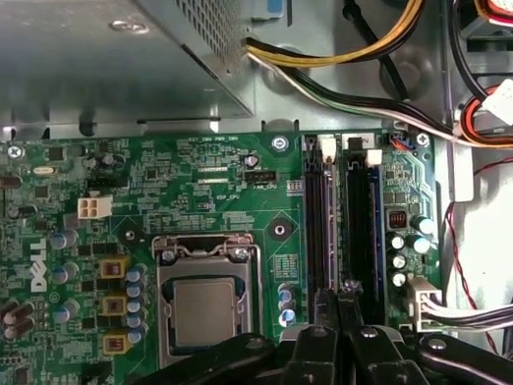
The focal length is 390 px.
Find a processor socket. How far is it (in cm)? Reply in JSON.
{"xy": [202, 306], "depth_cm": 18.9}
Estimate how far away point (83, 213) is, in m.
0.184
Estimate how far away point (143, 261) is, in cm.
19.3
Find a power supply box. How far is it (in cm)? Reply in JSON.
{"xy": [96, 32], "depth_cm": 7.1}
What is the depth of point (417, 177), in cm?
19.9
